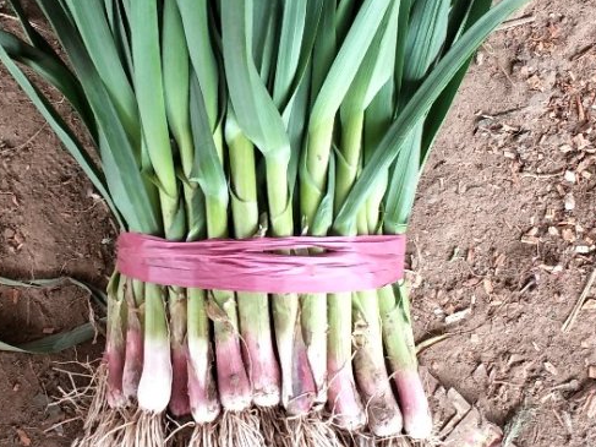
Of the spot at pixel (196,300) and the spot at pixel (515,439), the lower depth value goes to the spot at pixel (196,300).
From the viewpoint of this photo, the pink plastic binding strap is 0.648 metres away.
Measured from the camera, the spot at pixel (526,294) is 0.806 metres away.
The camera is separated from the spot at pixel (296,336) by 0.672 metres.
The distance of the pink plastic binding strap at (262,262) from the spot at pixel (526,294) is about 0.245 metres.
Measured point to point, the spot at pixel (515,439) and the spot at pixel (196,300) are 0.272 metres apart.
